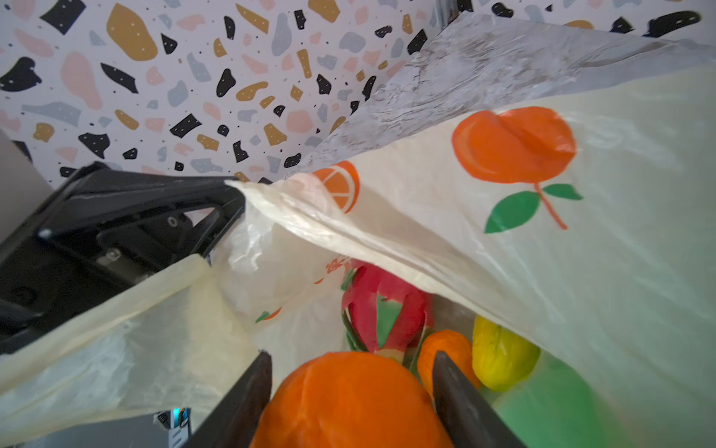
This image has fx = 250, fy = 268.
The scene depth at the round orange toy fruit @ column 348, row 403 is 6.7cm.
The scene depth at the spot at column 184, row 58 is 42.9cm.
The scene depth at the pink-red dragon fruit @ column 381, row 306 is 22.3cm.
